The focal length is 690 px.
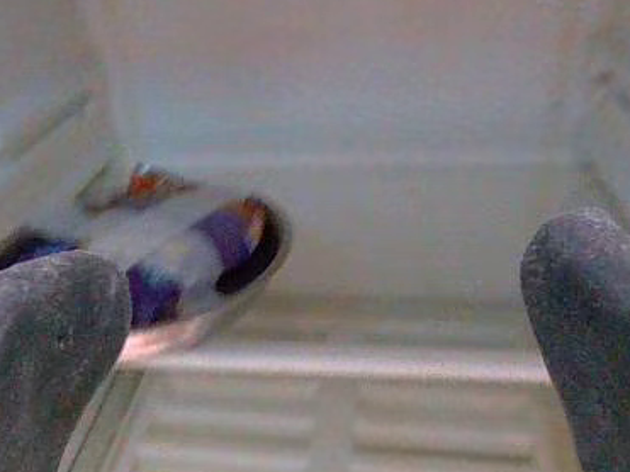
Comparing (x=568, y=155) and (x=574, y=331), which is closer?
(x=574, y=331)

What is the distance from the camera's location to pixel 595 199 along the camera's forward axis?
1.586 ft

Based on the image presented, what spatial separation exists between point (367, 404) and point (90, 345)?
44.7cm

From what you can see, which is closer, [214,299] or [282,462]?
[214,299]

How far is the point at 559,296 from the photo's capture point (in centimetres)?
9.6

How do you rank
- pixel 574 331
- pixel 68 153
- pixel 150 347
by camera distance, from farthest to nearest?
pixel 68 153
pixel 150 347
pixel 574 331

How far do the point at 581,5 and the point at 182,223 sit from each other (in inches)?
11.06

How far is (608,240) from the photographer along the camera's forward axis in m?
0.093

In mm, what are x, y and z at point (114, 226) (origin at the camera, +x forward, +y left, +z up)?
(373, 110, 5)

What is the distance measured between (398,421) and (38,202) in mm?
291

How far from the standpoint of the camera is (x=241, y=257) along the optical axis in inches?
13.87

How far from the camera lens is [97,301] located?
0.094 metres

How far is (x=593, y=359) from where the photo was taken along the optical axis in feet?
0.289

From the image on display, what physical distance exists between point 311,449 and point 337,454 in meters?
0.018

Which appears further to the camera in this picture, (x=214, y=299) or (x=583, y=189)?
(x=583, y=189)

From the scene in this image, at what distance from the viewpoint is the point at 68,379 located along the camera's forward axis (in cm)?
8.6

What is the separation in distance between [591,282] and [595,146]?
1.395 ft

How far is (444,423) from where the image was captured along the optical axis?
1.651 feet

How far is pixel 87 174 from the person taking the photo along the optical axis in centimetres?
46.6

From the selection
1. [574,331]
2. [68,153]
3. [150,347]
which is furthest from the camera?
[68,153]

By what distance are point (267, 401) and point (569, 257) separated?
0.455 m

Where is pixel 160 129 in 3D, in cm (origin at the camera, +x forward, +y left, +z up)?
(51.4, 11.7, 7.9)

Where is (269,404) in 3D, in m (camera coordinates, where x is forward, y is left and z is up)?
(0.524, 0.036, -0.128)
